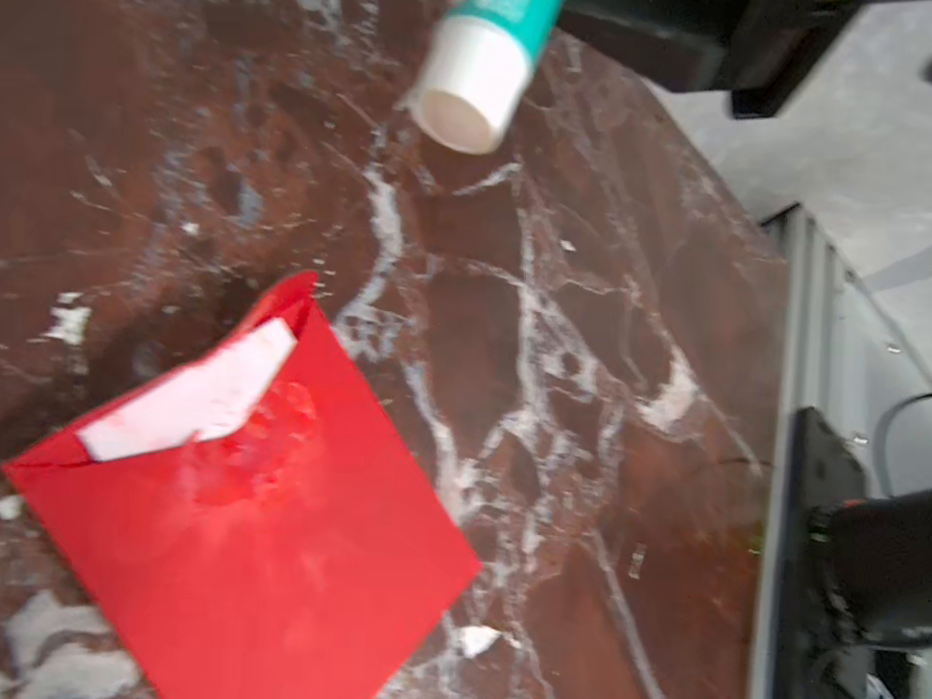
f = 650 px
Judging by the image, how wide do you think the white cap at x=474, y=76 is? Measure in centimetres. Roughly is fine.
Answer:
Approximately 2 cm.
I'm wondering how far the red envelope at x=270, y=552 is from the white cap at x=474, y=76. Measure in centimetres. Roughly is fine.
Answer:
Approximately 13 cm.
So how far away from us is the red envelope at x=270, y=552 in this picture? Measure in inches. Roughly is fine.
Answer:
Approximately 7 in.
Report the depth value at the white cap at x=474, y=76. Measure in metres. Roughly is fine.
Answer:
Approximately 0.14 m.
